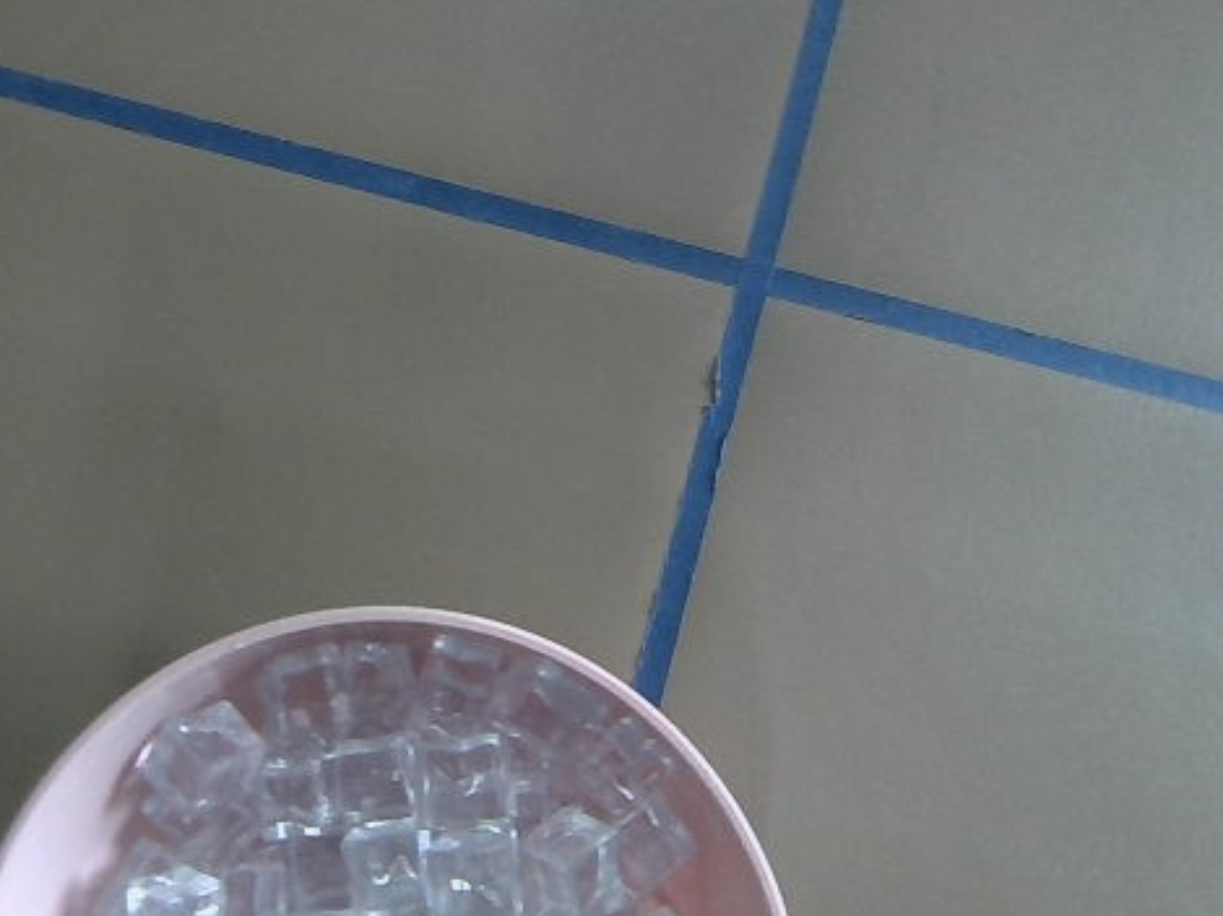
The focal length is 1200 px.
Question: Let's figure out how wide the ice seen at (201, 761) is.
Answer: Approximately 3.0 cm.

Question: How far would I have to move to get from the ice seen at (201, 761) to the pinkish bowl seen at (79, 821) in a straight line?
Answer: About 3.4 cm, straight-line.

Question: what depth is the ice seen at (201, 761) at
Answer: It's about 32.7 cm away.

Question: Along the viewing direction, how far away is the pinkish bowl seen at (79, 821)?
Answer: The depth is 31.8 cm.

